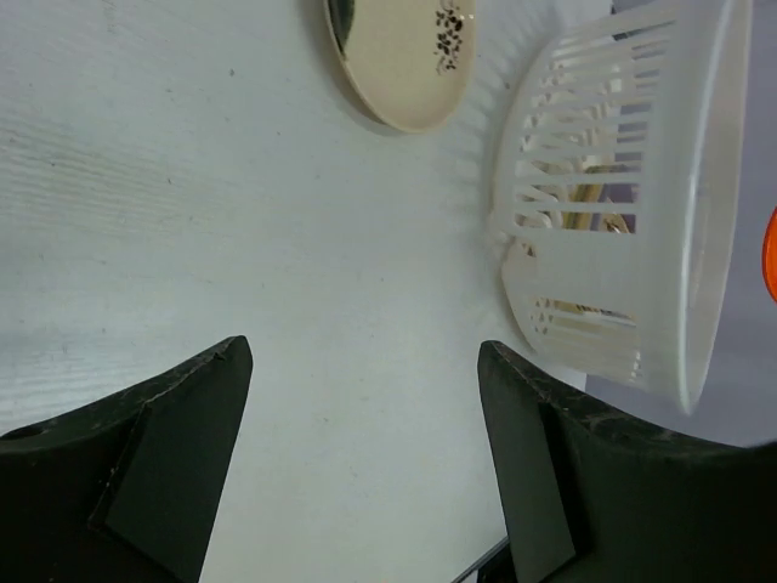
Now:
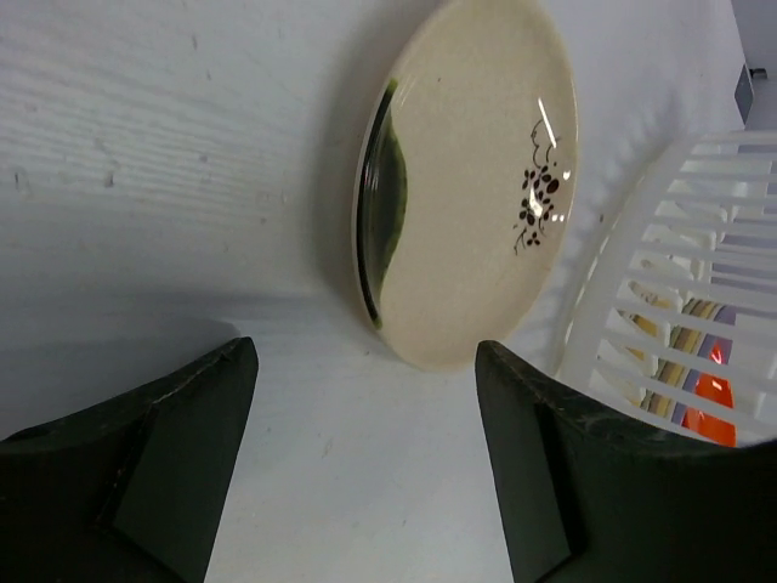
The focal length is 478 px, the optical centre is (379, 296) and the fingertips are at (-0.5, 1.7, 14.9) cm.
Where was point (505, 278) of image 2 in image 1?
[433, 89]
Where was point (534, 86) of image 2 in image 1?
out of view
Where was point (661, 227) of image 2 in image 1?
[556, 98]
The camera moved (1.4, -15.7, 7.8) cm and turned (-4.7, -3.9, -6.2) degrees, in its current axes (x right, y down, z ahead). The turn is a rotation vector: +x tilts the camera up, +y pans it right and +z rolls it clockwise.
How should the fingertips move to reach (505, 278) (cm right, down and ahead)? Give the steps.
Match in image 1: (433, 89)
Lens distortion: small
Corrected for the turn = (433, 89) rotated by (4.7, 3.9, 6.2) degrees = (495, 47)
Parallax in y = 47 - 278 = -231 px
Pixels from centre = 47 - 296 = -249 px
Depth = (focal length * move down - pixels from centre * move ahead) / parallax = (478 * (-15.7) - (-249) * 7.8) / (-231) = (-7504.6 - (-1942.2)) / (-231) = -5562.4 / (-231) = 24.1 cm
Right of the camera = (x - centre x) * depth / focal length = (505 - 379) * 24.1 / 478 = 6.4 cm
Down from the camera = (y - centre y) * depth / focal length = (278 - 296) * 24.1 / 478 = -0.9 cm
Offset = (right, down, depth) - fingertips = (6.4, -0.9, 24.1) - (-0.5, 1.7, 14.9) = (6.9, -2.6, 9.2) cm
Would closing now pinch that exact spot? no
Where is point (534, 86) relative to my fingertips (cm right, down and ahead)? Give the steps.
Match in image 1: out of view, so can't triangulate
Depth: about 20.8 cm
Right of the camera = (x - centre x) * depth / focal length = (534 - 379) * 20.8 / 478 = 6.7 cm
Down from the camera = (y - centre y) * depth / focal length = (86 - 296) * 20.8 / 478 = -9.1 cm
Offset = (right, down, depth) - fingertips = (6.7, -9.1, 20.8) - (-0.5, 1.7, 14.9) = (7.2, -10.8, 5.9) cm
Would closing now pinch that exact spot? no
